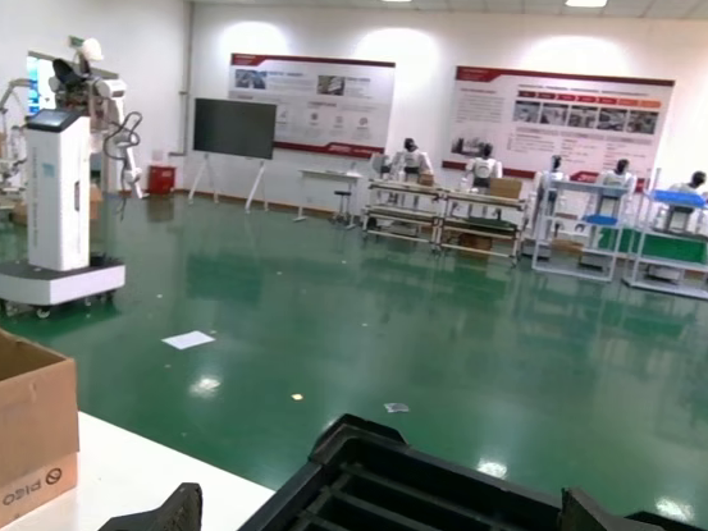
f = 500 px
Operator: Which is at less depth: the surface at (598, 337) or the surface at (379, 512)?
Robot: The surface at (379, 512).
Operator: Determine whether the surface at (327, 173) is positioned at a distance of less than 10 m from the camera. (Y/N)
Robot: Y.
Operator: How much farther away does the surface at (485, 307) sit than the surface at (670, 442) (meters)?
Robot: 2.1 m.
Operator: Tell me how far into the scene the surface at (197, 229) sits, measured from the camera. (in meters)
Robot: 6.3 m.
